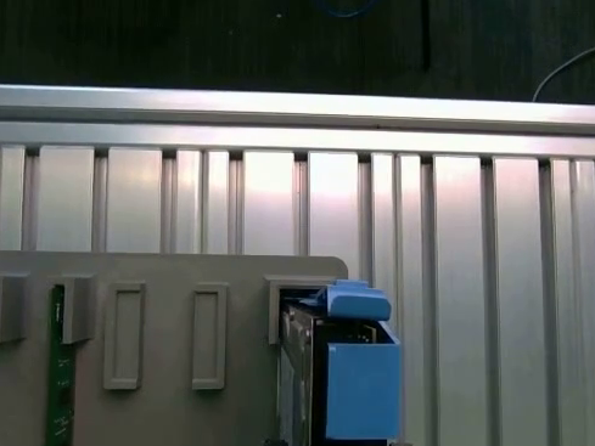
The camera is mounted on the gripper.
Pixel column 449, row 119 and pixel column 382, row 329: which of them is farther from the lens?
Answer:
pixel column 449, row 119
what depth is pixel column 149, row 416 at
Use millimetres. Digits only.
Answer:
264
Let me know the depth of pixel column 570, row 4. Use millimetres. Digits only.
Answer:
1263
